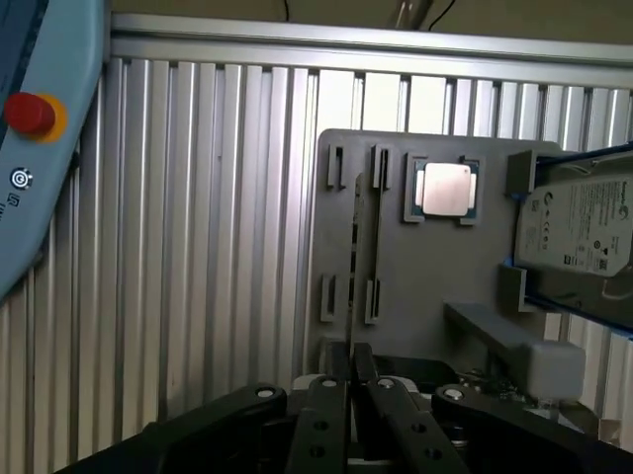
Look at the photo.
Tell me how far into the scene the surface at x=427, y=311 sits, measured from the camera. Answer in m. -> Its depth is about 0.336 m.
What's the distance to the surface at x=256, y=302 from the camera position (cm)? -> The surface at x=256, y=302 sits about 34.4 cm away.
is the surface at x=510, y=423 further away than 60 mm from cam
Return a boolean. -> true
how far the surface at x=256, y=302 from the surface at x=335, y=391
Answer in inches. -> About 9.7 in apart.
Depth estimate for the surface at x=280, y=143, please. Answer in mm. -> Close to 337 mm.
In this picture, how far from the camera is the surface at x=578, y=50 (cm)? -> 33.3 cm from the camera.
